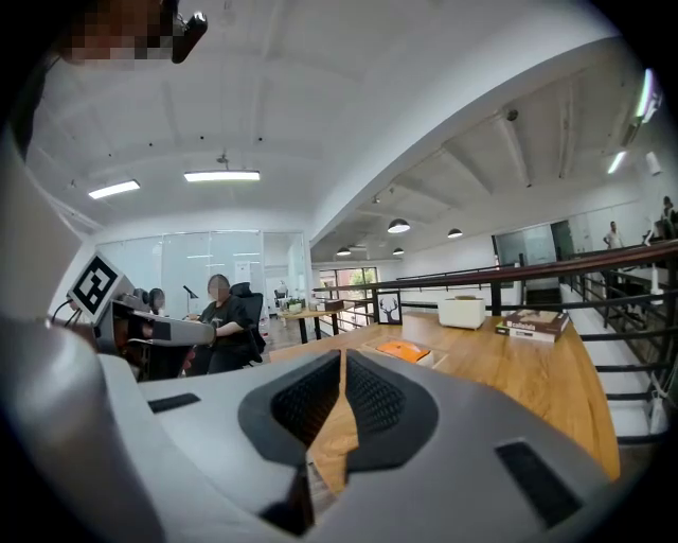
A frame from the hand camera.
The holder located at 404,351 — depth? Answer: ~0.39m.
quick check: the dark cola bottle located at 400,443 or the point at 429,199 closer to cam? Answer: Can't see any dark cola bottle.
